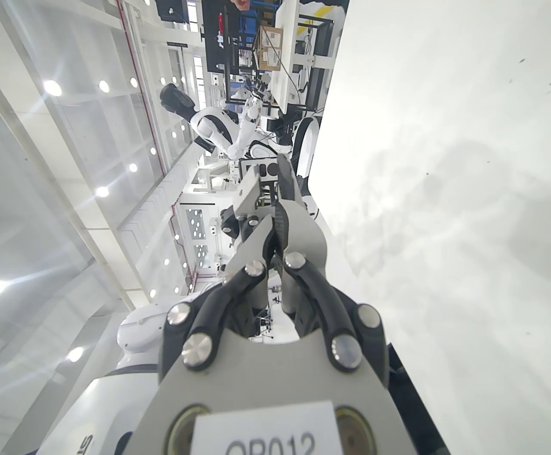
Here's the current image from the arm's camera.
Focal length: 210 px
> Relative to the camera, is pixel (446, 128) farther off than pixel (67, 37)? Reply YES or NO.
NO.
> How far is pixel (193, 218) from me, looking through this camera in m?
About 5.61 m.
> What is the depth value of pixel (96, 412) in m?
About 0.31 m.
